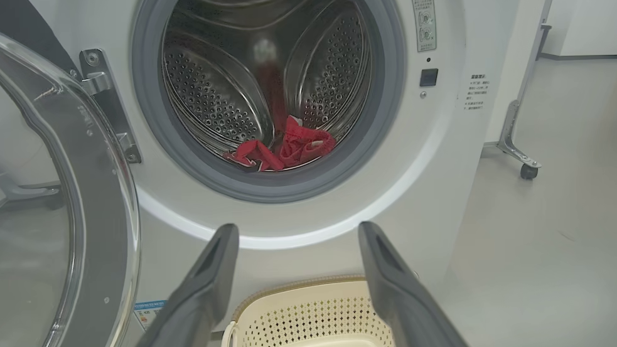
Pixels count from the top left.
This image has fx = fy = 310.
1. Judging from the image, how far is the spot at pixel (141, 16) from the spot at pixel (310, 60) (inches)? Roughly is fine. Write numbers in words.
Fourteen inches.
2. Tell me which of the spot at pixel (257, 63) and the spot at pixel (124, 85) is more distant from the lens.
The spot at pixel (257, 63).
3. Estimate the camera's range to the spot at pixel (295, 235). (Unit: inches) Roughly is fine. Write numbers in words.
Nineteen inches.
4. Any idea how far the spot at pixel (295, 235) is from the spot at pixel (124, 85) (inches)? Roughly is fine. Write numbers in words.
Twelve inches.
